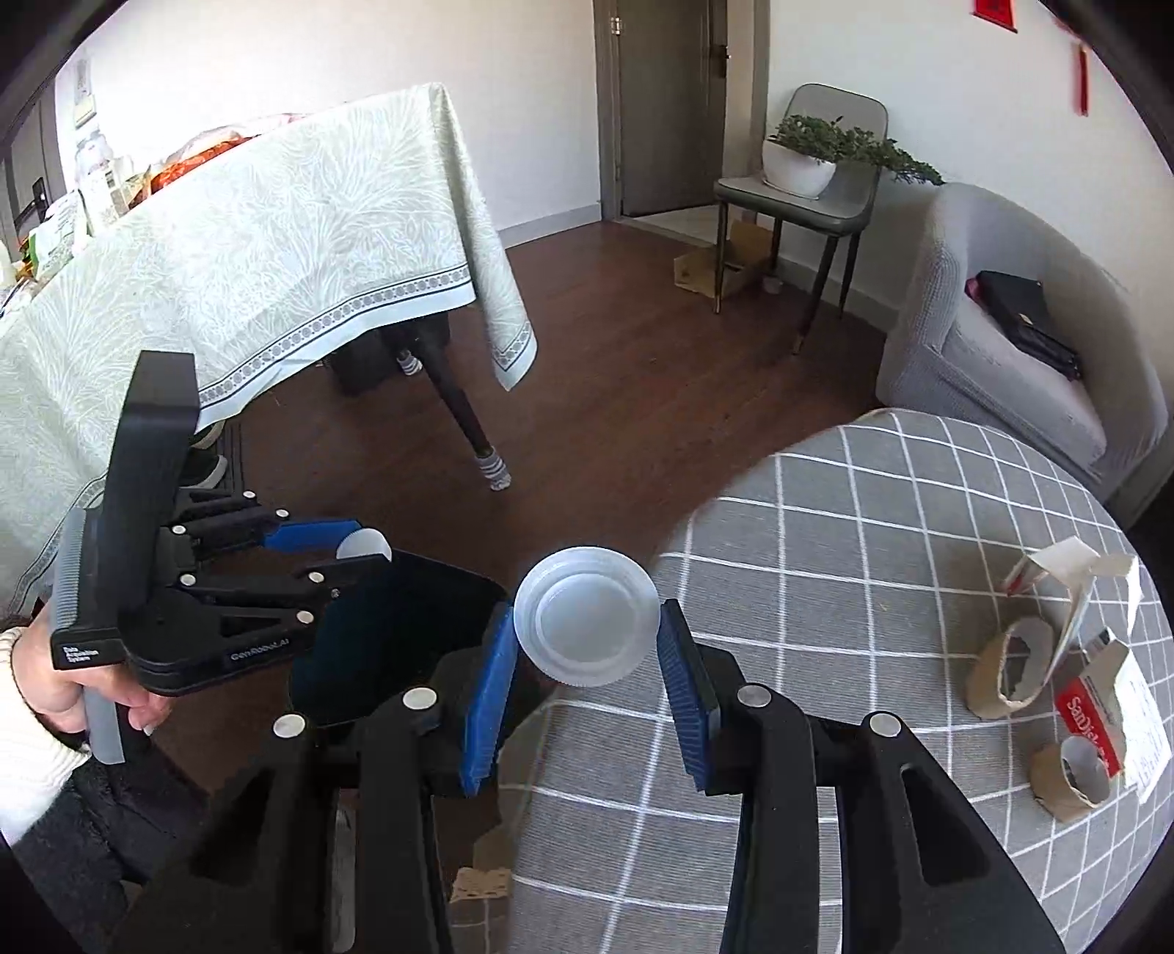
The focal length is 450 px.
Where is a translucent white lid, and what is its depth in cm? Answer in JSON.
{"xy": [585, 615], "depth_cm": 12.3}
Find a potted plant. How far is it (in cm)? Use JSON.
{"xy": [800, 165], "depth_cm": 88.0}
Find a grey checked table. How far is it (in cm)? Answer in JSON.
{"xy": [844, 587], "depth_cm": 16.1}
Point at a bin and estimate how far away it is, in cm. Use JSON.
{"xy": [397, 631], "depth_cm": 55.7}
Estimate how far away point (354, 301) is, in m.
0.442
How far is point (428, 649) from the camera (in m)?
0.632
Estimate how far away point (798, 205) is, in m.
0.897
